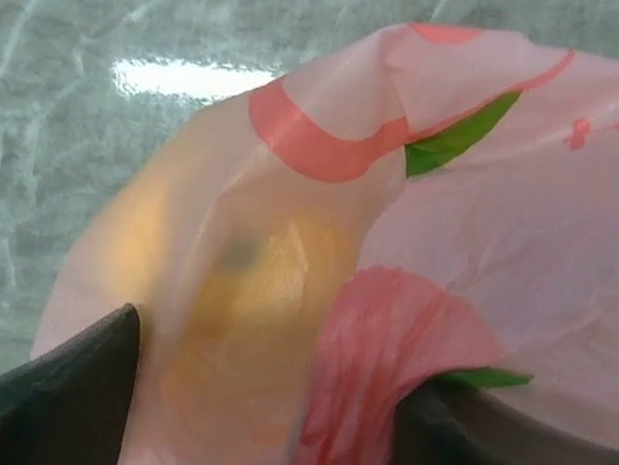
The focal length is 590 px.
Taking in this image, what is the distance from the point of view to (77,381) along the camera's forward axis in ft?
0.335

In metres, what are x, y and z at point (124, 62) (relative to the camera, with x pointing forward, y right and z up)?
(0.220, -0.070, 0.064)

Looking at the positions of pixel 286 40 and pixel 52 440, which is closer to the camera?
pixel 52 440

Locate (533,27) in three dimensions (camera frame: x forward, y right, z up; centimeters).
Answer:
(21.4, 7.8, 7.1)

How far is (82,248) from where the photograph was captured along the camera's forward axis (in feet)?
0.740

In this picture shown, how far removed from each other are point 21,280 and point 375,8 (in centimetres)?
17.3

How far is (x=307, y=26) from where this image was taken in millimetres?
216

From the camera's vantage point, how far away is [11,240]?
0.758ft

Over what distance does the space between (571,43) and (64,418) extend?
20.3 cm

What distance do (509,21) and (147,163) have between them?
0.461ft

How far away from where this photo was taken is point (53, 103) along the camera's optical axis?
223 mm

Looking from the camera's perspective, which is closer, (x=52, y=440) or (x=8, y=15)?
(x=52, y=440)

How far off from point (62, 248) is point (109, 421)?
5.01 inches

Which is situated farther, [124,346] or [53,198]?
[53,198]

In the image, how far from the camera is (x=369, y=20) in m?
0.215

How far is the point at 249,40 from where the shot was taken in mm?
218

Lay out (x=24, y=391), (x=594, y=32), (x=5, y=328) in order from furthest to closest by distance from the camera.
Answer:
(x=5, y=328)
(x=594, y=32)
(x=24, y=391)

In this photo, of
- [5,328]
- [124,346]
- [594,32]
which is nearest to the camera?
[124,346]

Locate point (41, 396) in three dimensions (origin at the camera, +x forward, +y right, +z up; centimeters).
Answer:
(8.8, -4.2, -2.5)

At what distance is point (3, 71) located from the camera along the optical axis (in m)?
0.222

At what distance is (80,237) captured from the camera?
0.750 ft

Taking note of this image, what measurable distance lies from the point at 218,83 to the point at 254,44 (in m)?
0.019

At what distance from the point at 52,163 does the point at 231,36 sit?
0.085m
